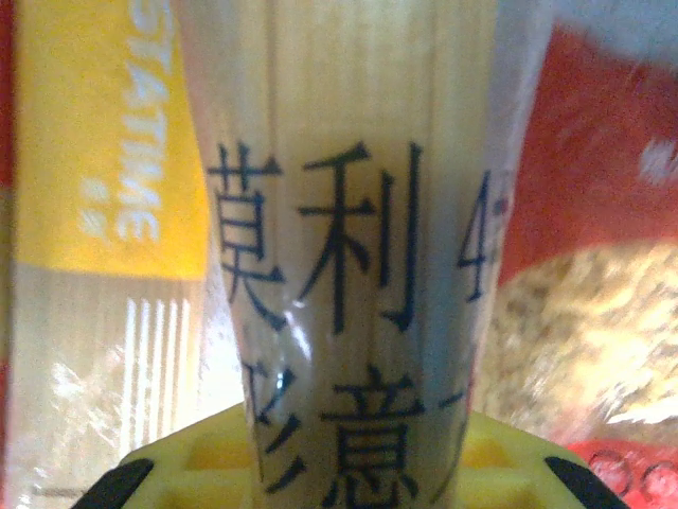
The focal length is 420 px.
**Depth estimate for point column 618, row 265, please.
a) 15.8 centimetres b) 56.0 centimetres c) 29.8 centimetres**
a

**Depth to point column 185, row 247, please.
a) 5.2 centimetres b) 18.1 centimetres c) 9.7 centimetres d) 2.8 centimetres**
b

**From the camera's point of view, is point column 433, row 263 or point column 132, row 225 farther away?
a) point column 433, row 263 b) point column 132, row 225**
b

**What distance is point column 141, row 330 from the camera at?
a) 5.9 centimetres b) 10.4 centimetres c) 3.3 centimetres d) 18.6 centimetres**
d

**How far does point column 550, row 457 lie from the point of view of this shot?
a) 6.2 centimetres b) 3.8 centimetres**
a

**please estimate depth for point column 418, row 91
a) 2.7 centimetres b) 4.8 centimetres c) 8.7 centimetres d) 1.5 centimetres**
b

